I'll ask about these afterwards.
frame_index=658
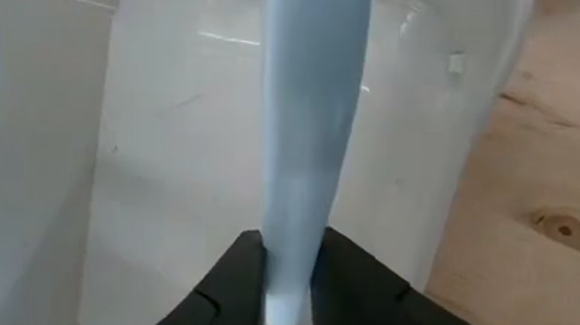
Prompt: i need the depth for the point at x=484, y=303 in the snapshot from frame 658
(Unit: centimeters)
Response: 14 centimeters

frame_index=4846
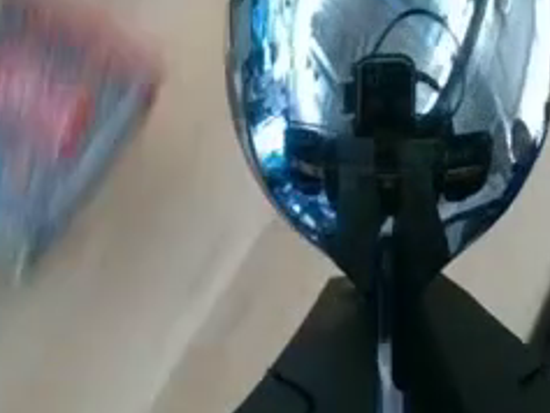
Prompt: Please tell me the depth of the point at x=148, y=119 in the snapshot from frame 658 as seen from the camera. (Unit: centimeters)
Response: 16 centimeters

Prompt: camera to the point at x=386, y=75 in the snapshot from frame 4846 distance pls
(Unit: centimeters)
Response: 10 centimeters

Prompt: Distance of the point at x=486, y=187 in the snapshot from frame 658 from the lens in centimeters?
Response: 14 centimeters

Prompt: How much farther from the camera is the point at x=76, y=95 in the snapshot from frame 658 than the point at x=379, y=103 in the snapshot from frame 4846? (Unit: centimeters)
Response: 6 centimeters

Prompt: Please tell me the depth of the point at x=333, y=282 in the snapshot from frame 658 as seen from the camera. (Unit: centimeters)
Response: 8 centimeters

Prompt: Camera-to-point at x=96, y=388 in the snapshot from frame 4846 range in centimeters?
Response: 28 centimeters

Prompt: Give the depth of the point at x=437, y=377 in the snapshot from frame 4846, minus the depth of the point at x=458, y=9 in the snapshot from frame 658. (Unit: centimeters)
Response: -5 centimeters

